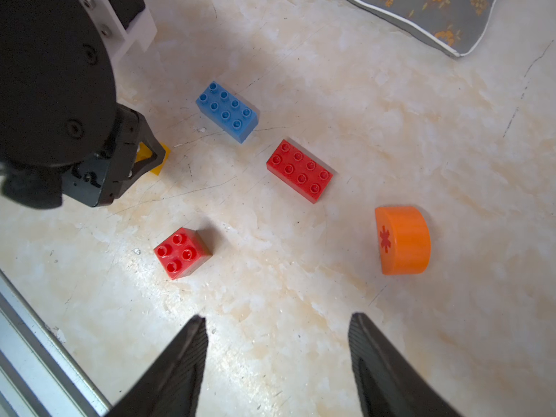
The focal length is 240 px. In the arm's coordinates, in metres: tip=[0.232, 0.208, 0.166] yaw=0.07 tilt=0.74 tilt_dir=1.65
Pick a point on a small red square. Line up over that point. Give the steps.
Small red square: pixel (182, 252)
Going straight down, the gripper lands at: (277, 295)
Gap right in the picture ≈ -0.085 m
Gap up in the picture ≈ 0.036 m
Picture right, in the arm's axes = (cos(yaw), sin(yaw)) = (cos(0.07), sin(0.07)) = (0.998, 0.070)
Picture up, in the arm's axes = (-sin(yaw), cos(yaw)) = (-0.070, 0.998)
Move = gap right * picture right + gap up * picture up = -0.085 * (0.998, 0.070) + 0.036 * (-0.070, 0.998) = (-0.087, 0.030) m
New position = tip + move = (0.232, 0.208) + (-0.087, 0.030) = (0.145, 0.238) m
Distance to move = sqrt((-0.087)^2 + 0.030^2) = 0.092 m
Lined up before moving (within 0.02 m)? 0.092 >= 0.02, so no
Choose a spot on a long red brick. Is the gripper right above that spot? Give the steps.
Long red brick: pixel (299, 170)
Going straight down, the gripper lands at: (277, 295)
Gap right in the picture ≈ 0.022 m
Gap up in the picture ≈ 0.117 m
Picture right, in the arm's axes = (cos(yaw), sin(yaw)) = (cos(0.07), sin(0.07)) = (0.998, 0.070)
Picture up, in the arm's axes = (-sin(yaw), cos(yaw)) = (-0.070, 0.998)
Move = gap right * picture right + gap up * picture up = 0.022 * (0.998, 0.070) + 0.117 * (-0.070, 0.998) = (0.014, 0.118) m
New position = tip + move = (0.232, 0.208) + (0.014, 0.118) = (0.246, 0.326) m
Distance to move = sqrt(0.014^2 + 0.118^2) = 0.119 m
Lined up (within 0.02 m)? 0.119 >= 0.02, so no
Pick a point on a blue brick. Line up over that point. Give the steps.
Blue brick: pixel (226, 112)
Going straight down, the gripper lands at: (277, 295)
Gap right in the picture ≈ -0.057 m
Gap up in the picture ≈ 0.176 m
Picture right, in the arm's axes = (cos(yaw), sin(yaw)) = (cos(0.07), sin(0.07)) = (0.998, 0.070)
Picture up, in the arm's axes = (-sin(yaw), cos(yaw)) = (-0.070, 0.998)
Move = gap right * picture right + gap up * picture up = -0.057 * (0.998, 0.070) + 0.176 * (-0.070, 0.998) = (-0.069, 0.172) m
New position = tip + move = (0.232, 0.208) + (-0.069, 0.172) = (0.163, 0.380) m
Distance to move = sqrt((-0.069)^2 + 0.172^2) = 0.185 m
Lined up before moving (within 0.02 m)? 0.185 >= 0.02, so no
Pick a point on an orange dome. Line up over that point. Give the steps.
Orange dome: pixel (404, 240)
Going straight down, the gripper lands at: (277, 295)
Gap right in the picture ≈ 0.116 m
Gap up in the picture ≈ 0.049 m
Picture right, in the arm's axes = (cos(yaw), sin(yaw)) = (cos(0.07), sin(0.07)) = (0.998, 0.070)
Picture up, in the arm's axes = (-sin(yaw), cos(yaw)) = (-0.070, 0.998)
Move = gap right * picture right + gap up * picture up = 0.116 * (0.998, 0.070) + 0.049 * (-0.070, 0.998) = (0.112, 0.057) m
New position = tip + move = (0.232, 0.208) + (0.112, 0.057) = (0.344, 0.265) m
Distance to move = sqrt(0.112^2 + 0.057^2) = 0.126 m
Lined up before moving (within 0.02 m)? 0.126 >= 0.02, so no
